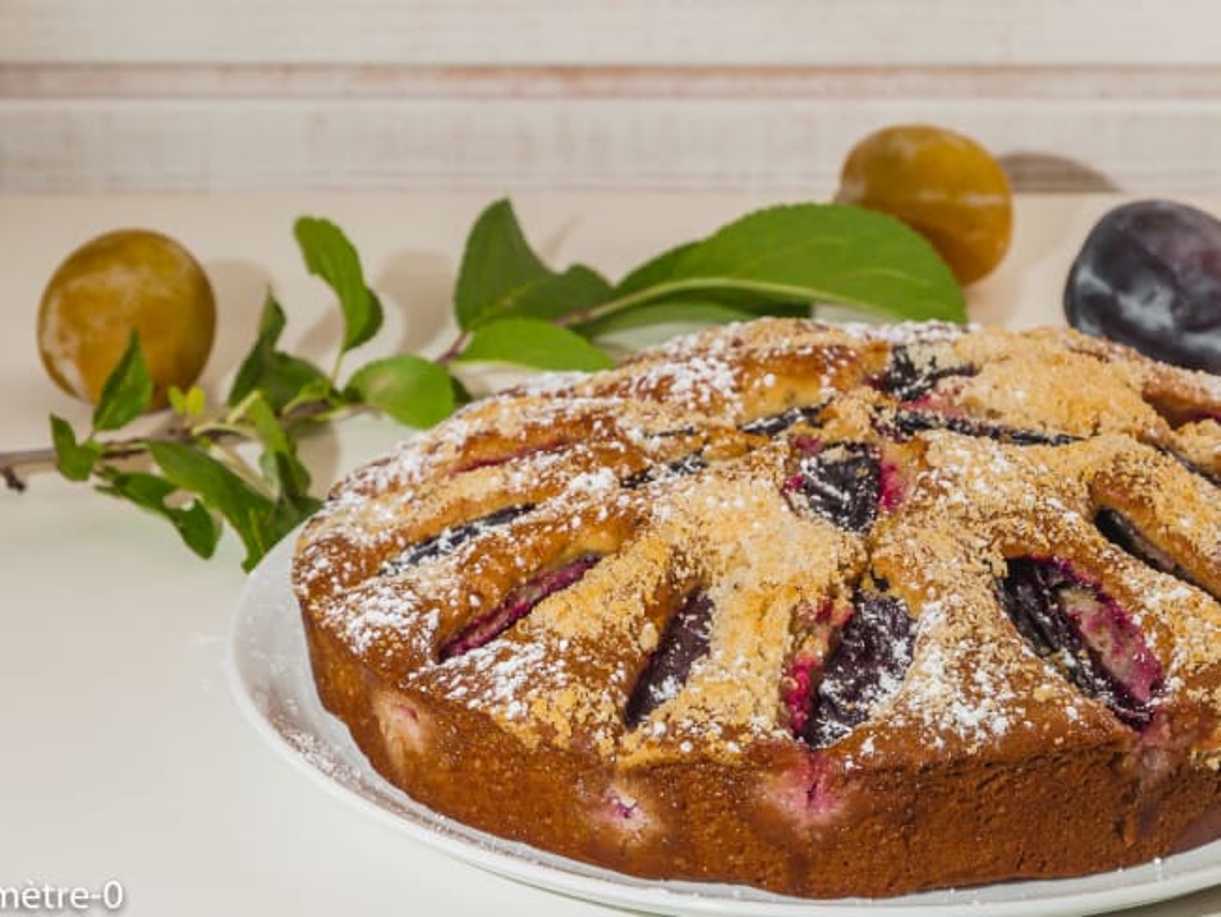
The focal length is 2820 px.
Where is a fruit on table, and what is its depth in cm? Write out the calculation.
Location: (936, 192)
Edge pixels: (857, 143), (1007, 239)
Apparent size = sqrt((1007 - 857)**2 + (239 - 143)**2) = 178 px
True size ~ 5.8 cm
Distance = focal length * true size / apparent size = 2820 * 5.8 / 178 = 91.9 cm
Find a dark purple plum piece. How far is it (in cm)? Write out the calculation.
Location: (973, 429)
Edge pixels: (893, 419), (1075, 440)
Apparent size = sqrt((1075 - 893)**2 + (440 - 419)**2) = 183 px
True size ~ 4.3 cm
Distance = focal length * true size / apparent size = 2820 * 4.3 / 183 = 66.3 cm
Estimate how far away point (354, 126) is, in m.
1.195
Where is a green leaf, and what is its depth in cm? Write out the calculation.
Location: (806, 264)
Edge pixels: (633, 271), (953, 275)
Apparent size = sqrt((953 - 633)**2 + (275 - 271)**2) = 320 px
True size ~ 9.5 cm
Distance = focal length * true size / apparent size = 2820 * 9.5 / 320 = 83.7 cm
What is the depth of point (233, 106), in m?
1.197
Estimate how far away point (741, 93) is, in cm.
119.3
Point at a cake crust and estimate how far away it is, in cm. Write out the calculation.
Location: (797, 606)
Edge pixels: (309, 621), (1218, 606)
Apparent size = sqrt((1218 - 309)**2 + (621 - 606)**2) = 909 px
True size ~ 19.6 cm
Distance = focal length * true size / apparent size = 2820 * 19.6 / 909 = 60.8 cm
